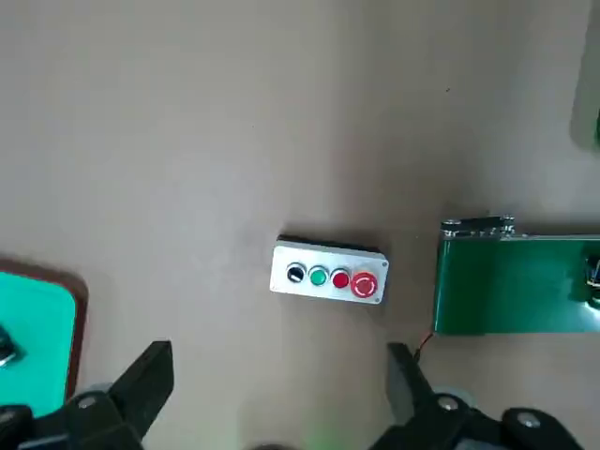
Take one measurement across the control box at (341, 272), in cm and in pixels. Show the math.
True size ≈ 16.9 cm
Endpoints: (271, 264), (385, 278)
Size in pixels = √((385 − 271)² + (278 − 264)²) = 115 px
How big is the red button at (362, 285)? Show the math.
True size ≈ 3.8 cm
Endpoints: (351, 285), (377, 285)
Size in pixels = 377 − 351 = 26 px
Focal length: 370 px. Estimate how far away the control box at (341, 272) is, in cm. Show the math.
Distance from the camera = focal length × true size / size in pixels = 370 × 16.9 / 115 = 54.4 cm
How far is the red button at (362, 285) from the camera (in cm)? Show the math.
Distance from the camera = focal length × true size / size in pixels = 370 × 3.8 / 26 = 54.1 cm
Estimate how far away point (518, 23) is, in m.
0.523
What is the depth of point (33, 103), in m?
0.539
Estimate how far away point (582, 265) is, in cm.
54.8
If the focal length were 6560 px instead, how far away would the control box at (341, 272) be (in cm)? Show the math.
Distance from the camera = focal length × true size / size in pixels = 6560 × 16.9 / 115 = 964.0 cm
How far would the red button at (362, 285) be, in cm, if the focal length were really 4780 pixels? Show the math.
Distance from the camera = focal length × true size / size in pixels = 4780 × 3.8 / 26 = 698.6 cm
